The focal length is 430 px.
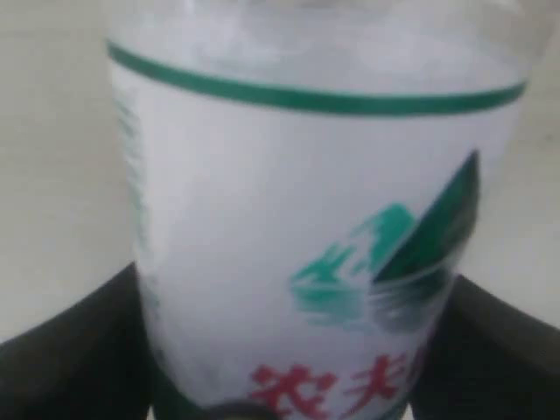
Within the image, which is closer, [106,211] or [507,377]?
[507,377]

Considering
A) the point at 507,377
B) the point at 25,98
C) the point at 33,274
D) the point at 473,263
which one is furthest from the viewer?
the point at 473,263

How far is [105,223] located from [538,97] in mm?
121

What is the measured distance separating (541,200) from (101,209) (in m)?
0.128

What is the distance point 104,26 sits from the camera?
0.095 metres

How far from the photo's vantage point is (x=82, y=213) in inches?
4.45

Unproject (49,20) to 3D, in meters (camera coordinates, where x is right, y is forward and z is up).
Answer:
(-0.048, 0.092, 0.036)

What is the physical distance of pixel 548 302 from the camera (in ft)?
0.506

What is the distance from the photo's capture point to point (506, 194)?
0.131m

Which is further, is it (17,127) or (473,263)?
(473,263)

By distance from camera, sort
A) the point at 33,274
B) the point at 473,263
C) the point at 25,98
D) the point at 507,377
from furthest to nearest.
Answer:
the point at 473,263, the point at 33,274, the point at 25,98, the point at 507,377

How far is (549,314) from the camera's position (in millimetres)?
158

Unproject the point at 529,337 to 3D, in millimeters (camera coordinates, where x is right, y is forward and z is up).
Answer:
(43, 75, -25)

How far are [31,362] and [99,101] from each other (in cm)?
5.7

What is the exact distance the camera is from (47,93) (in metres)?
0.098

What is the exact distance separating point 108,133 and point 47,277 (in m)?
0.047

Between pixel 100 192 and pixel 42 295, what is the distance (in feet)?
0.123

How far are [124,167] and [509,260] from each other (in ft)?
0.403

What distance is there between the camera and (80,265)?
12.0cm

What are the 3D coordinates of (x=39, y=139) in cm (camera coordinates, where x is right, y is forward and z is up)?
(-5.6, 10.3, 1.2)

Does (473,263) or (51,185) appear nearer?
(51,185)

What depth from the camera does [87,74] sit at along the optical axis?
0.321 ft

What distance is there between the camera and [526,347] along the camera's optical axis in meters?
0.073
